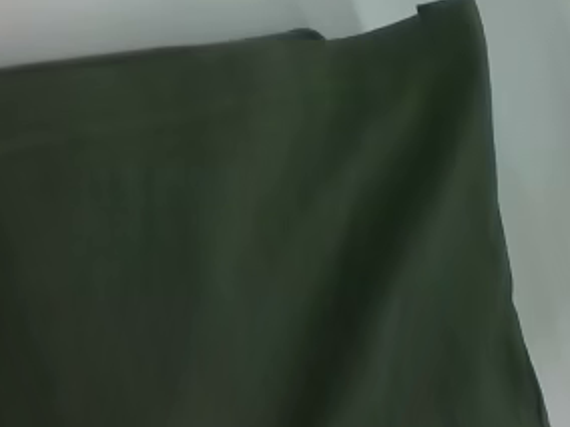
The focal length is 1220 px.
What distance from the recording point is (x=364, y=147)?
16.19 inches

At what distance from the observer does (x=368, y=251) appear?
0.40m

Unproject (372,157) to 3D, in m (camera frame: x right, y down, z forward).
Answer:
(0.030, -0.019, 0.414)

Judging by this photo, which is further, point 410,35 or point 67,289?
point 410,35

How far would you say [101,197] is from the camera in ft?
1.03

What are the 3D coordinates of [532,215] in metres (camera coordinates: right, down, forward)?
(0.127, 0.001, 0.627)

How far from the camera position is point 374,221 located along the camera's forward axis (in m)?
0.41

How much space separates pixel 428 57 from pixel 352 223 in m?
0.08

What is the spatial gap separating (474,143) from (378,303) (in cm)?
8.4

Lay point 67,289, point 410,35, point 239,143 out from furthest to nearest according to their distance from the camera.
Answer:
point 410,35 > point 239,143 > point 67,289

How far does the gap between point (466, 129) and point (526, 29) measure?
0.28 m

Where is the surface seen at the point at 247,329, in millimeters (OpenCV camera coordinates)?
(-11, 33, 351)

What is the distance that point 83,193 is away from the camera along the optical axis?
0.31 m

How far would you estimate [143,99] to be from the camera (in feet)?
1.09

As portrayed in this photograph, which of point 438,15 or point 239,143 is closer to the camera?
point 239,143

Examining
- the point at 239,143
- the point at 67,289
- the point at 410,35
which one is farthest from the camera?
the point at 410,35

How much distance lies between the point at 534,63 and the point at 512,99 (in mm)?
55

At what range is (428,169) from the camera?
43.0 centimetres

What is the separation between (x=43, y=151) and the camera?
11.86 inches

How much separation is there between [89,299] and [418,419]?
144 mm

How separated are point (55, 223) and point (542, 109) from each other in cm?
43.6

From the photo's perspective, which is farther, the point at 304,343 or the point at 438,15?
the point at 438,15

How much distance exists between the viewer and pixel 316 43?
40.5 centimetres
